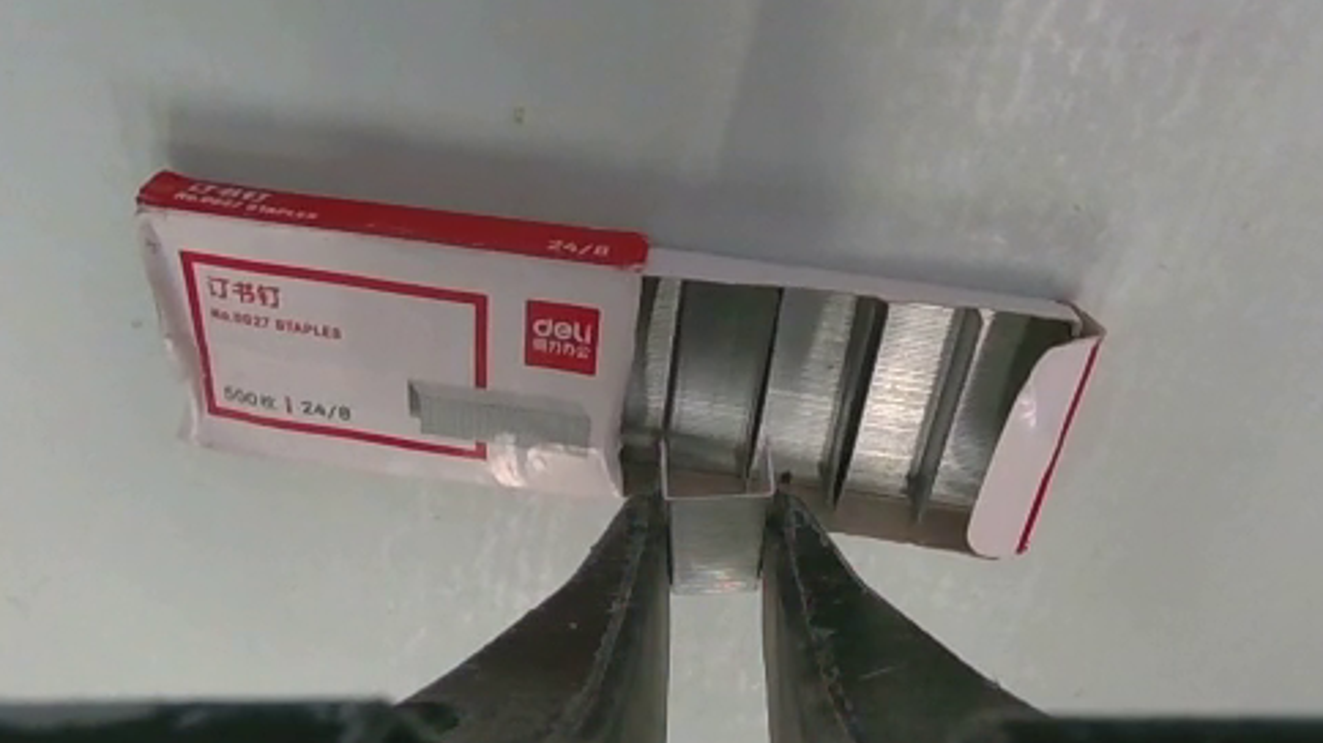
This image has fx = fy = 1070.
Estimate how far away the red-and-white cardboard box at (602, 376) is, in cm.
15.7
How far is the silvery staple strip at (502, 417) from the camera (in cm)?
15.0
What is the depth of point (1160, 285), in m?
0.145
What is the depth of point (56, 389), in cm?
16.7
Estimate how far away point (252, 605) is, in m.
0.188
